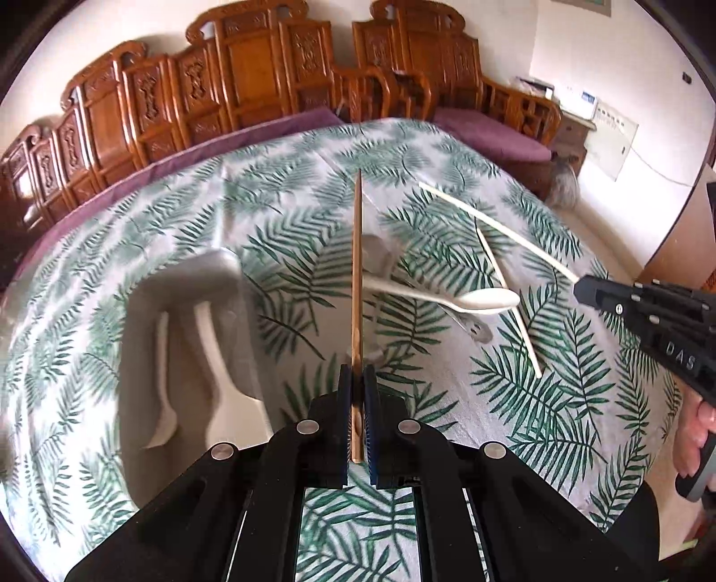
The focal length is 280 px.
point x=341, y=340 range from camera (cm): 22.8
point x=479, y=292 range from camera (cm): 25.6
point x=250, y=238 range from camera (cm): 30.7
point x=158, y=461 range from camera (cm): 14.6
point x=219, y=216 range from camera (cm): 33.8
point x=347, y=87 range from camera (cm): 78.1
